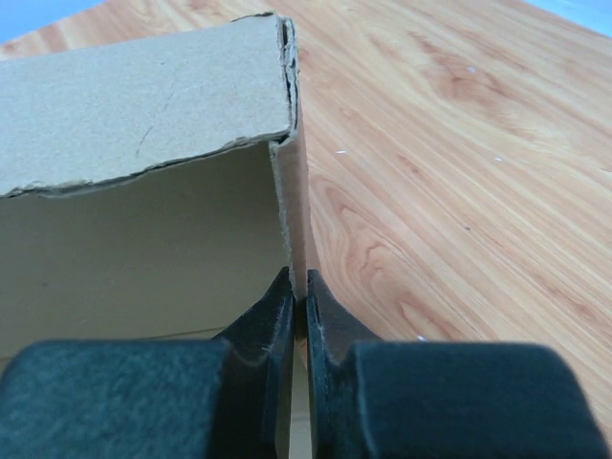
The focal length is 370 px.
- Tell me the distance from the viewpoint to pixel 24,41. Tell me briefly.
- Maybe 46.8 cm.
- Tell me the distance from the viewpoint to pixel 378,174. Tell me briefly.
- Maybe 30.0 cm.
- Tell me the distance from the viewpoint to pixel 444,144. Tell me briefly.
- Maybe 31.0 cm.
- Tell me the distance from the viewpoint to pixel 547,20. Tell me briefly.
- Maybe 38.5 cm.
